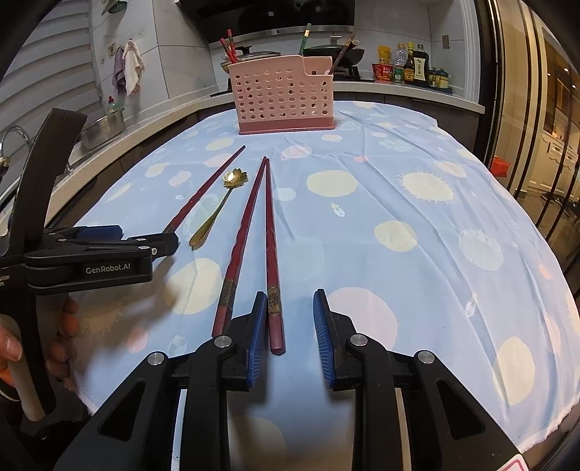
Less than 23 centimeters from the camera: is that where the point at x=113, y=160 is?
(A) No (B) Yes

(A)

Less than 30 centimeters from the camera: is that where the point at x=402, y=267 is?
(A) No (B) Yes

(B)

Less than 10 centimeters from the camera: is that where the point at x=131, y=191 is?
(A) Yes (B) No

(B)

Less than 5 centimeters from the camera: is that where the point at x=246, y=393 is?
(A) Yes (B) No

(B)

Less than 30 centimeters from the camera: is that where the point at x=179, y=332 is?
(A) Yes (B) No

(A)

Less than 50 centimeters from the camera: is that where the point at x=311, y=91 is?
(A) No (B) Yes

(B)

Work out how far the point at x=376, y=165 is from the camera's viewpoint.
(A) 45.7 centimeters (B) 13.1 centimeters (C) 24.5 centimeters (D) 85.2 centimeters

(C)

